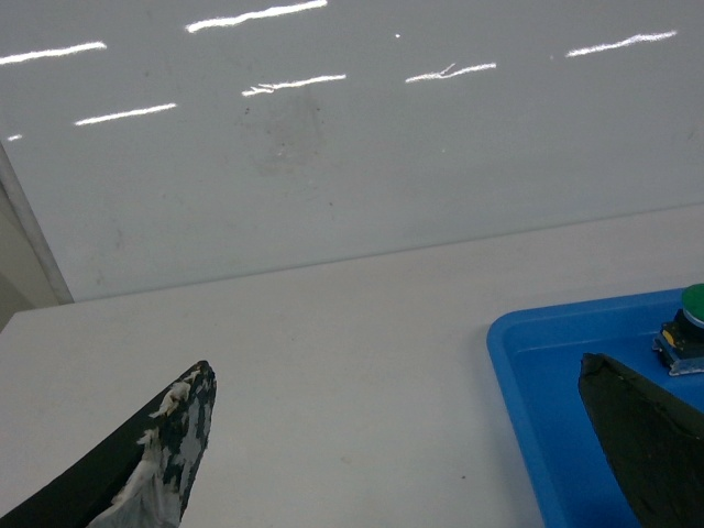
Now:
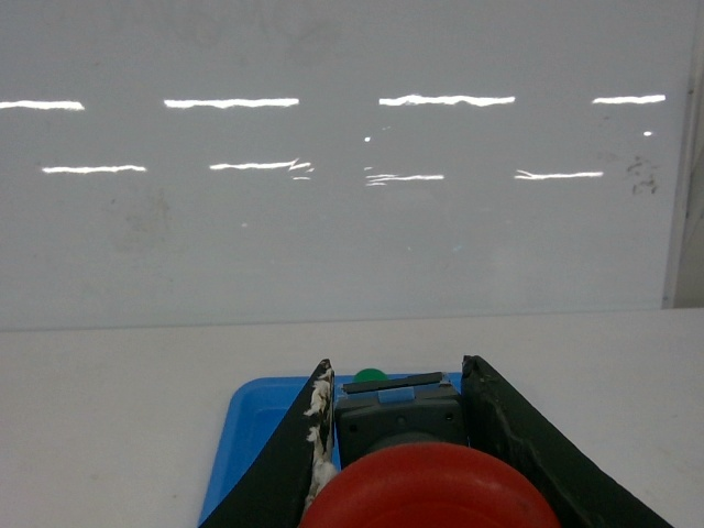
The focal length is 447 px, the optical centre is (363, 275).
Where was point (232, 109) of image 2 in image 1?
out of view
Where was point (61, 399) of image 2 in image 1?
[253, 366]
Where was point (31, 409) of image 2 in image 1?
[225, 382]
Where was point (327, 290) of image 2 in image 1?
[527, 190]
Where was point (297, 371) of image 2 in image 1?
[531, 296]
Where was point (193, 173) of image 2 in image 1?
[346, 53]
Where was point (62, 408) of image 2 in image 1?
[260, 377]
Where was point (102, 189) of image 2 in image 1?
[232, 97]
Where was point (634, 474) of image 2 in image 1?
out of view
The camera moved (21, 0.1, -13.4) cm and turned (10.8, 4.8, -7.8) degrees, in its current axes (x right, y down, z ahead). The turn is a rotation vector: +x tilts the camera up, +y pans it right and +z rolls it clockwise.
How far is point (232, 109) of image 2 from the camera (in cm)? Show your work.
Same point in image 1: out of view, so can't triangulate
Depth by eye ≈ 61.7 cm
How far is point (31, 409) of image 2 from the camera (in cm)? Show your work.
Same point in image 1: (225, 382)
Lens distortion: small
Without the rotation = (225, 382) rotated by (-10.8, -4.8, 7.8) degrees = (152, 456)
Disparity in x = 152 - 31 = 121 px
Pixels from centre = 152 - 363 = -211 px
Depth = (focal length × move right - pixels from centre × move ahead) / disparity = (447 × 21 - (-211) × (-13.4)) / 121 = (9387 - 2827.4) / 121 = 6559.6 / 121 = 54.2 cm
